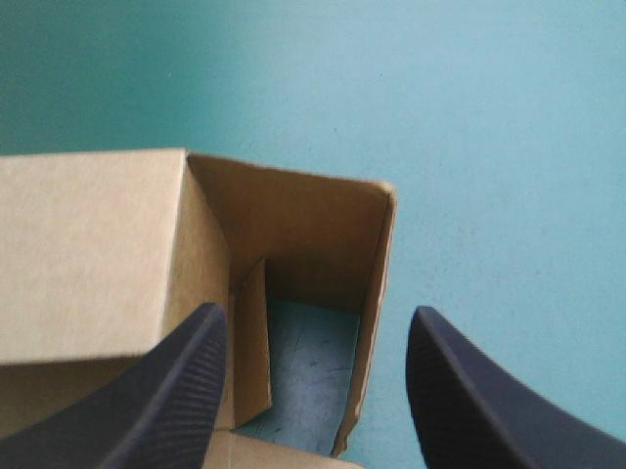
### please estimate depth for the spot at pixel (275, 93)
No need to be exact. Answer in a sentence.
Relative to the camera, the spot at pixel (275, 93) sits at a depth of 50 cm.

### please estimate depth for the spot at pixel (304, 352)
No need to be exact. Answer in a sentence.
Relative to the camera, the spot at pixel (304, 352) sits at a depth of 37 cm.

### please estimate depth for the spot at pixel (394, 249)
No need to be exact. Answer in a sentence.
Relative to the camera, the spot at pixel (394, 249) sits at a depth of 41 cm.

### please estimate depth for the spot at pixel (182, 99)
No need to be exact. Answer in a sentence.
Relative to the camera, the spot at pixel (182, 99) sits at a depth of 50 cm.

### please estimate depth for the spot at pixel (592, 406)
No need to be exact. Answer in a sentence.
Relative to the camera, the spot at pixel (592, 406) sits at a depth of 35 cm.

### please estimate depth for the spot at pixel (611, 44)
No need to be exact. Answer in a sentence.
Relative to the camera, the spot at pixel (611, 44) sits at a depth of 55 cm.

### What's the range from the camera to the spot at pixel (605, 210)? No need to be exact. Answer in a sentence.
In camera coordinates, the spot at pixel (605, 210) has a depth of 44 cm.

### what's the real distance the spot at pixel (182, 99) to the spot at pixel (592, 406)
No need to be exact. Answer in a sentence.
Measured in 3D, the distance from the spot at pixel (182, 99) to the spot at pixel (592, 406) is 45 cm.

